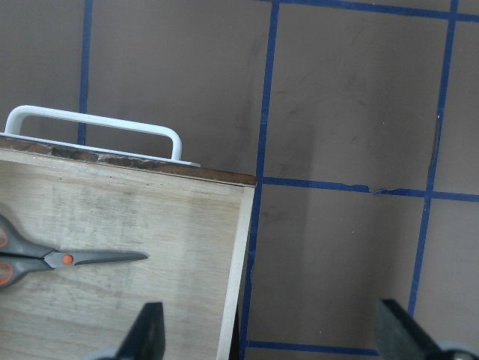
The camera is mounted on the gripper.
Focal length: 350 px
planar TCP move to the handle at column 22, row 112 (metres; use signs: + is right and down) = (-0.219, -0.107)
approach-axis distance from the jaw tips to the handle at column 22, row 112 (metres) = 0.178
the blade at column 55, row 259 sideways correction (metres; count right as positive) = -0.196
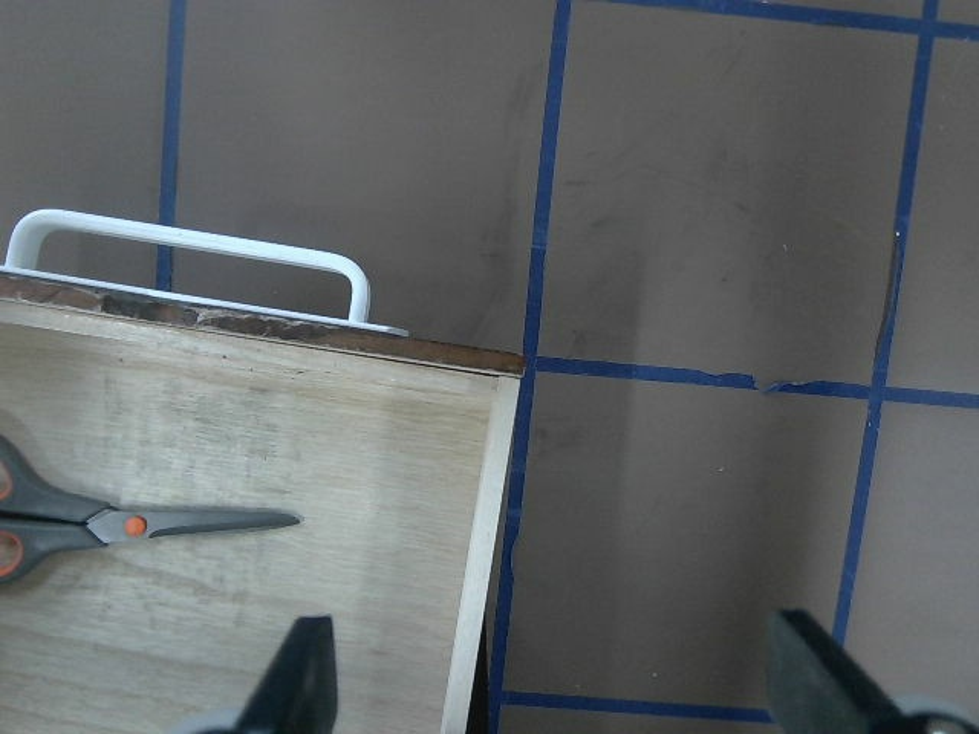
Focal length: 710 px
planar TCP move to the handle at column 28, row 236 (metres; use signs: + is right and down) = (-0.229, -0.104)
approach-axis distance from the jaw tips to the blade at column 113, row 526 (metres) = 0.178
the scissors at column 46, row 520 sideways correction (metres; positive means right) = -0.226
